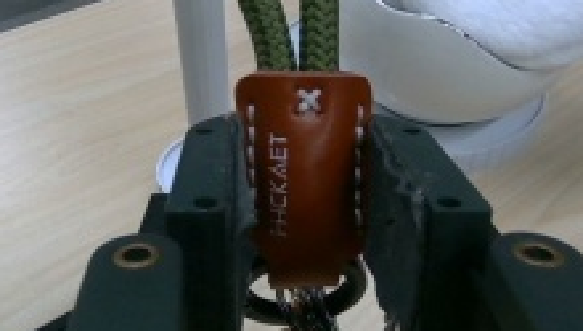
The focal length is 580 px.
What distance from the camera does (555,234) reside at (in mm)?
283

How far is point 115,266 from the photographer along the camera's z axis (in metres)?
0.067

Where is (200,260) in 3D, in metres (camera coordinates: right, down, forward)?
(-0.012, 0.012, 0.075)

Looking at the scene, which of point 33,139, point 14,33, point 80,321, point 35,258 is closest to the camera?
point 80,321

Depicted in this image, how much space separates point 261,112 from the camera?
90 mm

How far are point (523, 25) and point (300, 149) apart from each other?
19.5 cm

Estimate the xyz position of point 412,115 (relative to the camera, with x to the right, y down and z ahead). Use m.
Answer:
(0.062, -0.026, 0.299)

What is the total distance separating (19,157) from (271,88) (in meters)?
0.263

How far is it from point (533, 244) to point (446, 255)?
0.010 metres

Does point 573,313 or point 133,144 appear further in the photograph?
point 133,144

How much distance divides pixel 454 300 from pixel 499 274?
11 mm

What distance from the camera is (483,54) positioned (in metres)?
0.252

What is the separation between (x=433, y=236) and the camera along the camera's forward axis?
0.074 m

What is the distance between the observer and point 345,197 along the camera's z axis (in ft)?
0.306

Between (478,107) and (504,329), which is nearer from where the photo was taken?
(504,329)

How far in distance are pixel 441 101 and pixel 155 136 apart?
0.156 m

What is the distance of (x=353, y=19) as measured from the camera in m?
0.273

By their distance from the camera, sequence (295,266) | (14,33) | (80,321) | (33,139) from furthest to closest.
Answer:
1. (14,33)
2. (33,139)
3. (295,266)
4. (80,321)

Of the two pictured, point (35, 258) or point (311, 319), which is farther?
point (35, 258)

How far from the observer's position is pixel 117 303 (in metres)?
0.061

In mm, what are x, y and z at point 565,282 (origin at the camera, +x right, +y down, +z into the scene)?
(30, 13, 67)

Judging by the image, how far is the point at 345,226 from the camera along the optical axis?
93mm

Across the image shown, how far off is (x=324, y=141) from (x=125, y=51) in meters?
0.327
